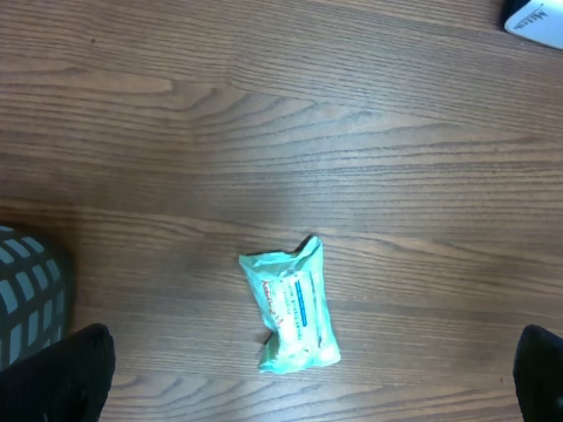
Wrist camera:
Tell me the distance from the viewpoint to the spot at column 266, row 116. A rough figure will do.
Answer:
Estimated at 0.36 metres.
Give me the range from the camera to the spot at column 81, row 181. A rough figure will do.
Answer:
0.36 metres.
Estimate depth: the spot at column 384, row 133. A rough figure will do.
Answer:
Approximately 0.37 metres.
